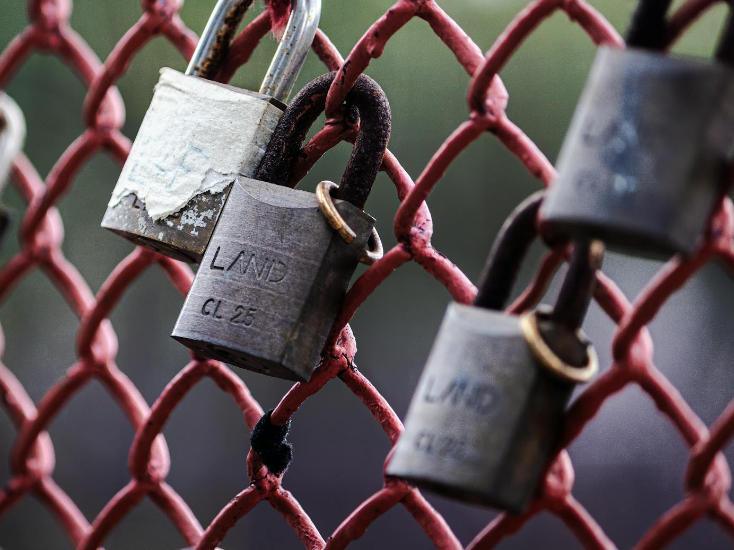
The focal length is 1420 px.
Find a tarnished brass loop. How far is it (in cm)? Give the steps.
Pixel: (343, 225)
Edges: (315, 186), (376, 259)
Apparent span = sqrt((376 - 315)^2 + (259 - 186)^2) = 95 px
Real span: about 1.6 cm
Depth = focal length * real span / apparent span = 1420 * 1.6 / 95 = 23.9 cm
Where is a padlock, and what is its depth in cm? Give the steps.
Pixel: (498, 381)
Edges: (449, 494), (541, 195)
Apparent span = sqrt((541 - 449)^2 + (494 - 195)^2) = 313 px
Real span: about 4.7 cm
Depth = focal length * real span / apparent span = 1420 * 4.7 / 313 = 21.3 cm
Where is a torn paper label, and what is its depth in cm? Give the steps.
Pixel: (193, 141)
Edges: (110, 204), (258, 95)
Apparent span = sqrt((258 - 110)^2 + (204 - 95)^2) = 184 px
Real span: about 3.2 cm
Depth = focal length * real span / apparent span = 1420 * 3.2 / 184 = 24.7 cm
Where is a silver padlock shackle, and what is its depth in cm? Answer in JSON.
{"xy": [287, 43], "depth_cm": 25.8}
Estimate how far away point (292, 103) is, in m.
0.251
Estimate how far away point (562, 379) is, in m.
0.213
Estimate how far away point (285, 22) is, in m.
0.266
